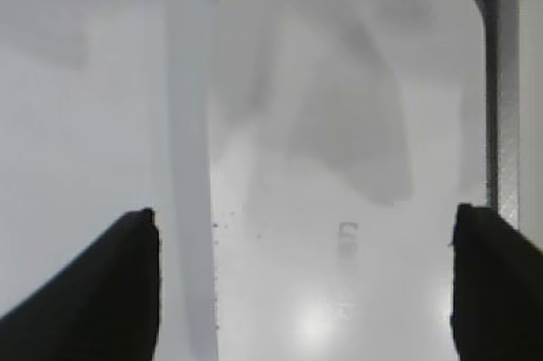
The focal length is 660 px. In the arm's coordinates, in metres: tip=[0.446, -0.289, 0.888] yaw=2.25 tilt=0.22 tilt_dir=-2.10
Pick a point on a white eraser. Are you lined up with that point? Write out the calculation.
White eraser: at (346, 204)
Where the gripper would land: (310, 201)
Gap right in the image ≈ 0.008 m
Gap up in the image ≈ 0.000 m
Image right, in the arm's axes = (cos(yaw), sin(yaw)) = (cos(2.25), sin(2.25)) = (-0.628, 0.778)
Image up, in the arm's axes = (-sin(yaw), cos(yaw)) = (-0.778, -0.628)
Move = gap right * image right + gap up * image up = 0.008 * (-0.628, 0.778) + 0.000 * (-0.778, -0.628) = (-0.005, 0.006) m
Target = tip + move = (0.446, -0.289) + (-0.005, 0.006) = (0.441, -0.283) m
Length of the move = sqrt((-0.005)^2 + 0.006^2) = 0.008 m
Lined up (within 0.02 m)? 0.008 < 0.02, so yes
